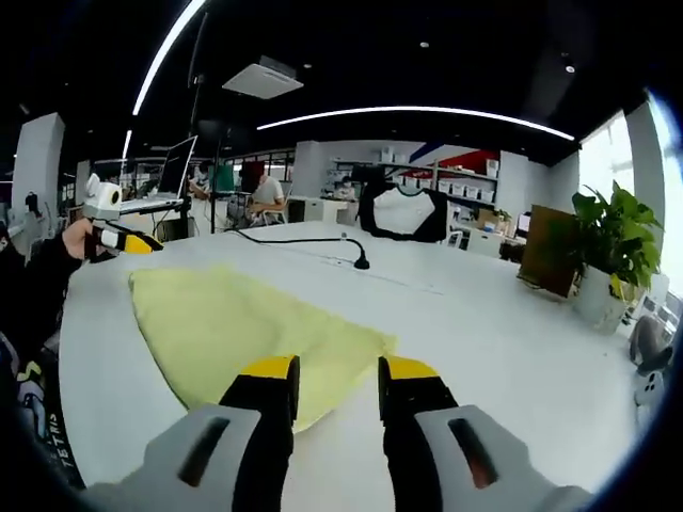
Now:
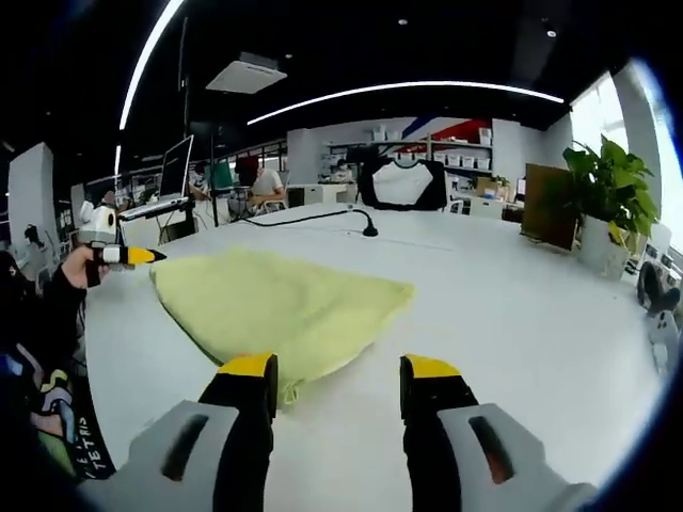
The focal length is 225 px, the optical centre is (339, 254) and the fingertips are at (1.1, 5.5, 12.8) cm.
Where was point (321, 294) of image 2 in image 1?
[299, 337]
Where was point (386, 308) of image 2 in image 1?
[363, 362]
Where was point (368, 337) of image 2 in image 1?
[337, 397]
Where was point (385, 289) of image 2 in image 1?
[366, 339]
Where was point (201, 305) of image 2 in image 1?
[173, 329]
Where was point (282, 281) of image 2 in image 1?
[261, 313]
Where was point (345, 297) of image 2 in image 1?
[324, 343]
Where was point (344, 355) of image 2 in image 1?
[307, 418]
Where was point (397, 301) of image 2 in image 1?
[376, 355]
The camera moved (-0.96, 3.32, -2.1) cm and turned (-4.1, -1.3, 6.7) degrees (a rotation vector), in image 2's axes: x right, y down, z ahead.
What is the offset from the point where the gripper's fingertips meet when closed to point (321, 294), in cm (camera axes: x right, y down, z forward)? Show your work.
Same point in image 1: (299, 337)
Lens distortion: too large to triangulate
Depth ≈ 27.2 cm
Right of the camera = (x − centre x) × depth / focal length = (321 − 339) × 27.2 / 225 = -2.2 cm
Down from the camera = (y − centre y) × depth / focal length = (294 − 254) × 27.2 / 225 = 4.8 cm
From the fingertips = (right, down, depth) − fingertips = (-2.2, 4.8, 27.2) − (1.1, 5.5, 12.8) = (-3.3, -0.7, 14.4) cm
Is that point where the fingertips would close? no
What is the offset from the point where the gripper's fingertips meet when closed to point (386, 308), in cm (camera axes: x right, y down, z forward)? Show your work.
Same point in image 1: (363, 362)
Lens distortion: too large to triangulate
Depth ≈ 24.1 cm
Right of the camera ≈ 5.3 cm
Down from the camera ≈ 6.0 cm
From the fingertips = (right, down, depth) − fingertips = (5.3, 6.0, 24.1) − (1.1, 5.5, 12.8) = (4.2, 0.5, 11.3) cm
Is that point where the fingertips would close? no
